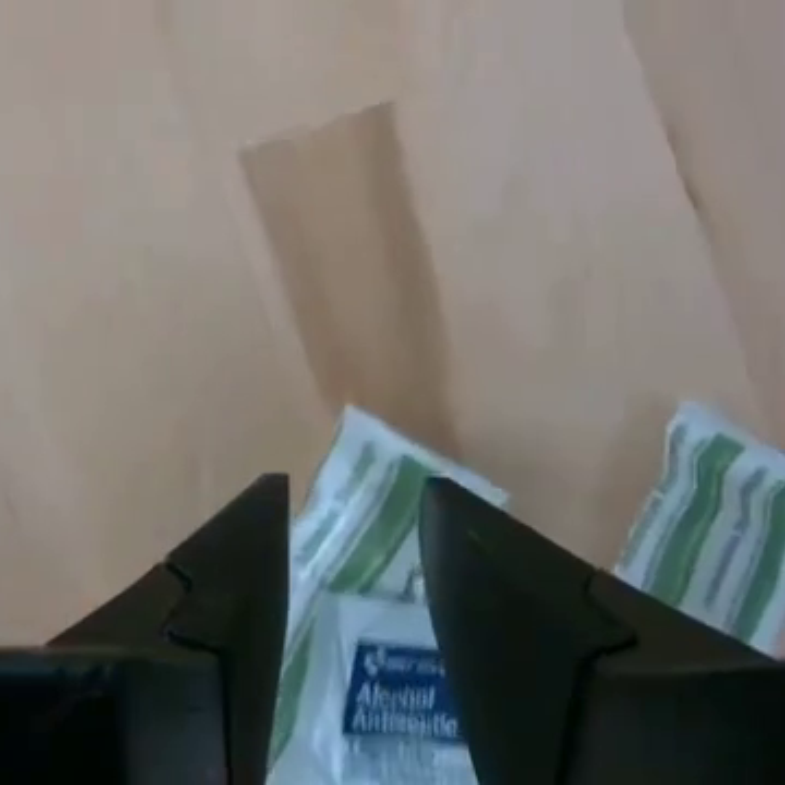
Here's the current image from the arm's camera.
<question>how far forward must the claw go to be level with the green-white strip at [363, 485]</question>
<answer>That'd be 25 mm.</answer>
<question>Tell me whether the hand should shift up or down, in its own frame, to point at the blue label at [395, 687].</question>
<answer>Shift down.</answer>
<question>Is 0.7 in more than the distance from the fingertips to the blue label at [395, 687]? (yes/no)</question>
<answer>no</answer>
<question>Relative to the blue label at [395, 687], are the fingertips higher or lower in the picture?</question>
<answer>In the picture, the fingertips appear higher than the blue label at [395, 687].</answer>
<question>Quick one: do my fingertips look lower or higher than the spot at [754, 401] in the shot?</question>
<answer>The fingertips are lower in the shot.</answer>
